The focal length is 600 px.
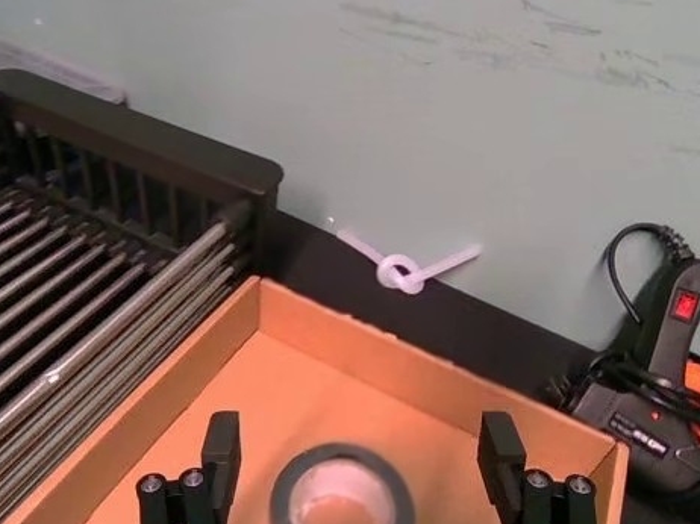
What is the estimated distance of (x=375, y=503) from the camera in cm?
26.9

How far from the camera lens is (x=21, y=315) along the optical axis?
334mm

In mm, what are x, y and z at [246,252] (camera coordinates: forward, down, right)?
(329, -6, -57)

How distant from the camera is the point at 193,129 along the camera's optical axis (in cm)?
44.5

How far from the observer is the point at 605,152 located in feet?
0.99

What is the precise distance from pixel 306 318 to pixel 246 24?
7.47 inches

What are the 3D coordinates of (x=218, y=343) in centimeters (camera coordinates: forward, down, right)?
(31.3, 4.2, -6.9)

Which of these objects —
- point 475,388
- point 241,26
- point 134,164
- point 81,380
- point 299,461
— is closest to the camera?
point 81,380

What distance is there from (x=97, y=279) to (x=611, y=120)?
0.980ft

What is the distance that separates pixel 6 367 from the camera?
12.26 inches

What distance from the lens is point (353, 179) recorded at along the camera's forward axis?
1.291ft

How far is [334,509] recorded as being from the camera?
0.27 meters

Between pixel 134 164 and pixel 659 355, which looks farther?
pixel 134 164

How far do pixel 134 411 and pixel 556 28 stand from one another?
26.2 cm

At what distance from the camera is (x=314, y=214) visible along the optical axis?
0.43m

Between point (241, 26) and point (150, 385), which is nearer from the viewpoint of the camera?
point (150, 385)

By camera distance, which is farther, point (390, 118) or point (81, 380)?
point (390, 118)

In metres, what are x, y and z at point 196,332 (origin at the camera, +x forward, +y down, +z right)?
(0.295, 0.035, -0.076)

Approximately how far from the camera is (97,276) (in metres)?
0.36

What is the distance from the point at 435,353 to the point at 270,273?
0.12 m

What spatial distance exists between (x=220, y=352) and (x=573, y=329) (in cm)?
21.3

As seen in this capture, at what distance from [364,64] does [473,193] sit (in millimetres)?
98

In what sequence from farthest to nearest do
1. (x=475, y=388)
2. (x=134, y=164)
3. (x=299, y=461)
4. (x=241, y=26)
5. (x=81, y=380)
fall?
(x=241, y=26) > (x=134, y=164) > (x=475, y=388) > (x=299, y=461) > (x=81, y=380)
